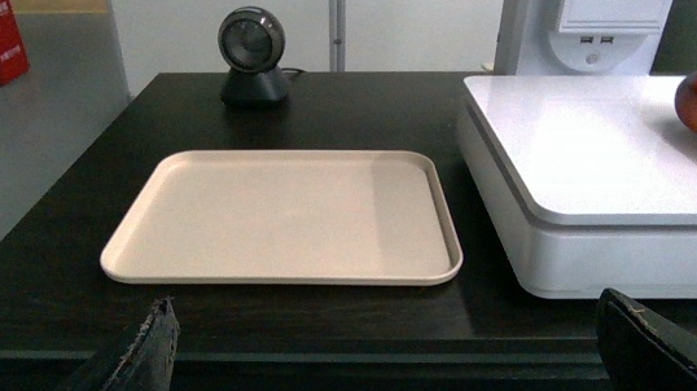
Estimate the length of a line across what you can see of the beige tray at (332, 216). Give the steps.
Actual size ≈ 29.7 cm
Opposite edges: (126, 215), (450, 218)
Size in pixels = √((450 - 126)² + (218 - 215)²) = 324 px
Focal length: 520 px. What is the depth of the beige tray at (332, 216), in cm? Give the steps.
Distance = focal length · actual size / size in pixels = 520 · 29.7 / 324 = 47.7 cm
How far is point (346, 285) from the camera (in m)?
0.418
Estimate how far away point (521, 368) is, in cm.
38.0
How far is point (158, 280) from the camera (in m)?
0.415
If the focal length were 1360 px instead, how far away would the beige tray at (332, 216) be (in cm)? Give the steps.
Distance = focal length · actual size / size in pixels = 1360 · 29.7 / 324 = 124.7 cm
